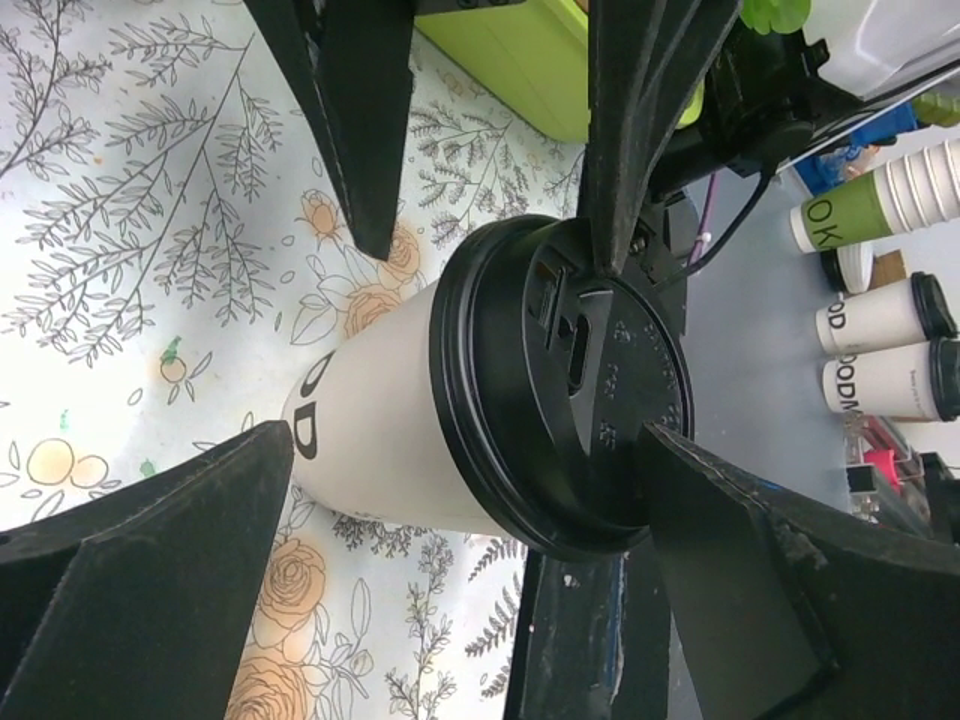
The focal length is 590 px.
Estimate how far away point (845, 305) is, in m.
0.703
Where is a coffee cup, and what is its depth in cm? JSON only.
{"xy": [488, 408], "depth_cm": 12.7}
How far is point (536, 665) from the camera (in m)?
0.276
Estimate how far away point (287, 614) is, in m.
0.198
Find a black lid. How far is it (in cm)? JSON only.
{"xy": [938, 323], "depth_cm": 62.8}
